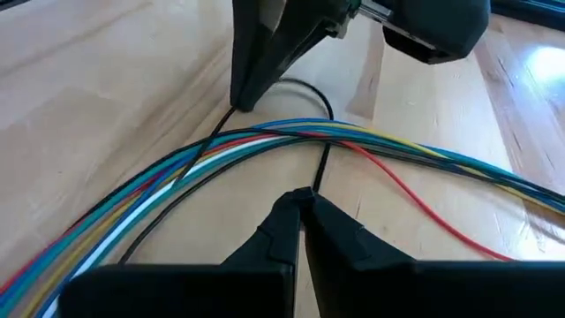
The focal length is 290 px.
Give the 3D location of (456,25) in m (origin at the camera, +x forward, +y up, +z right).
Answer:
(0.133, 0.063, 0.082)

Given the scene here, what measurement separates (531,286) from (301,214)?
0.190 ft

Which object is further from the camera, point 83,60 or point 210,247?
point 83,60

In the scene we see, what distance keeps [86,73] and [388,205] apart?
0.202 meters

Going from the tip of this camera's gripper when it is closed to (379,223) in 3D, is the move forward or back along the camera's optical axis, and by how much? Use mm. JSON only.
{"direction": "forward", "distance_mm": 34}

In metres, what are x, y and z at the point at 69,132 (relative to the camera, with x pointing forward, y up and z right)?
(0.151, 0.014, -0.114)

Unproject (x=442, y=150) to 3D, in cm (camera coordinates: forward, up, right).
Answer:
(17.9, 0.6, 10.1)

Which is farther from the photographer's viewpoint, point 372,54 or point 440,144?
point 372,54

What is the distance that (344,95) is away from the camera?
0.684 feet

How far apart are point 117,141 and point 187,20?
0.145m

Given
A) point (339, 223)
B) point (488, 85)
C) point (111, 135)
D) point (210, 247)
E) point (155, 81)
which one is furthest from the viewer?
point (488, 85)

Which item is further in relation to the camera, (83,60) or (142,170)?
(83,60)

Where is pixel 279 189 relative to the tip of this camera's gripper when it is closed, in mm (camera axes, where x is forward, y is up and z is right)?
(39, 3, -12)

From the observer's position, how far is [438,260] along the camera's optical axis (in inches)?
5.31

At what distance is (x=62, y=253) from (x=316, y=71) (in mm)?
190

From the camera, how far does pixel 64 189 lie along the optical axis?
130 mm

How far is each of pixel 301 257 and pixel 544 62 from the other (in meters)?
0.348

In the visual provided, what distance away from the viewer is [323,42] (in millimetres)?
255

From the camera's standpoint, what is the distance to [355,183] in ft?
0.517

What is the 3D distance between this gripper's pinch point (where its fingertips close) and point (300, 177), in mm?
46

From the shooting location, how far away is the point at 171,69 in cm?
19.9

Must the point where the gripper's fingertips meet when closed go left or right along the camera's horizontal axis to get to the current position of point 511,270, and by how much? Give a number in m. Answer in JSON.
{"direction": "right", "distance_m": 0.018}

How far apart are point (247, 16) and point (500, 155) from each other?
0.187m

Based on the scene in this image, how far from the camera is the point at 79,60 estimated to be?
0.191 metres

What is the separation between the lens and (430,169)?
17.3cm

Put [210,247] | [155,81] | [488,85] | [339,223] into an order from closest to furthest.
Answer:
[339,223], [210,247], [155,81], [488,85]

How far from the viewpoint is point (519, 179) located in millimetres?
171
